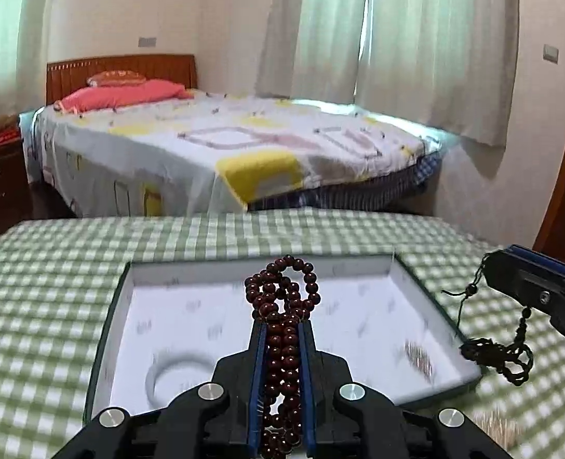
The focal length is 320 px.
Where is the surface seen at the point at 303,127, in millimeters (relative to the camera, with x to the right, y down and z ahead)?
(74, -373, 1128)

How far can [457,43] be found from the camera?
50.14 inches

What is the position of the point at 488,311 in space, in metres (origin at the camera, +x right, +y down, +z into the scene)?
(0.278, 0.105, 0.356)

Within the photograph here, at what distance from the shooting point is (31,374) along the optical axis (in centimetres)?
20.7

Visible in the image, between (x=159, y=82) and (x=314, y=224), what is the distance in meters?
2.04

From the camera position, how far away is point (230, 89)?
2471mm

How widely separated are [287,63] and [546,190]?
5.783 ft

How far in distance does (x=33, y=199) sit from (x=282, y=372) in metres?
2.41

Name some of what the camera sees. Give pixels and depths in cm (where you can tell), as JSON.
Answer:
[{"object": "pale ring bangle", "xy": [178, 374]}, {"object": "shallow white-lined open box", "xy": [417, 295], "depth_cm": 34.7}, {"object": "dark red wooden bead strand", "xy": [282, 322]}]

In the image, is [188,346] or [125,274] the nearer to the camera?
[188,346]

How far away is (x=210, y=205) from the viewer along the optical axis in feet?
1.91

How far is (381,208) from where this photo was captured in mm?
1266

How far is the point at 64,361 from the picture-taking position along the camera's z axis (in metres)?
0.23

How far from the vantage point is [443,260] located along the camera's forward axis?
0.47 meters

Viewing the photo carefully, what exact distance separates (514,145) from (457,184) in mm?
414

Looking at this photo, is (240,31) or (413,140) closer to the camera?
(413,140)

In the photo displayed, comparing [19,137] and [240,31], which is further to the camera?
[240,31]

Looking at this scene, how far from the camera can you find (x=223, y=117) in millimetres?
1166
